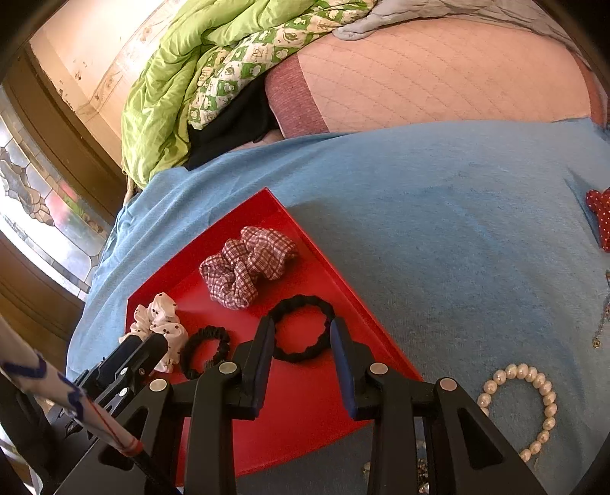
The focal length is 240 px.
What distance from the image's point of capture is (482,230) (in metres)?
0.150

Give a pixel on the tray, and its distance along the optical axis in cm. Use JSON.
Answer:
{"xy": [305, 399], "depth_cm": 13.8}

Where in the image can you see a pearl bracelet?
(549,399)

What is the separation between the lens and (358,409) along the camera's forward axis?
0.208 feet

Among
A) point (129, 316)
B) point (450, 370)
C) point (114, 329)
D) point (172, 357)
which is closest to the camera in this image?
point (450, 370)

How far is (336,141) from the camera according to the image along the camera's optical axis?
33.4cm

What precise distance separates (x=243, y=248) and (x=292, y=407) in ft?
0.470

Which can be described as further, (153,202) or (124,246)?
(153,202)

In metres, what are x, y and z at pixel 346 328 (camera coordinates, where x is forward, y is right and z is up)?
(0.106, 0.021, -0.031)

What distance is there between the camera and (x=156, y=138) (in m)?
0.402

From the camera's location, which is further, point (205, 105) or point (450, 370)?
point (205, 105)

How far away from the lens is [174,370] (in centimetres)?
19.0

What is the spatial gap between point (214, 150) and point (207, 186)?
13.8cm

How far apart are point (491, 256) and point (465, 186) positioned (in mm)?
85

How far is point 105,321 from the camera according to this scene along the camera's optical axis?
0.297 meters

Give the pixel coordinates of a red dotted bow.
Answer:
(600, 217)

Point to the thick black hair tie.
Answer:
[297,302]

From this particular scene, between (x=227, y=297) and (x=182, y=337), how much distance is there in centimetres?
6.6

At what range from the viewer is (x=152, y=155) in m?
0.425

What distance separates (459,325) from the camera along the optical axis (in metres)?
0.125

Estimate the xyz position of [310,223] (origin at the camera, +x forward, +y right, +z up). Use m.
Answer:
(0.239, 0.010, 0.040)
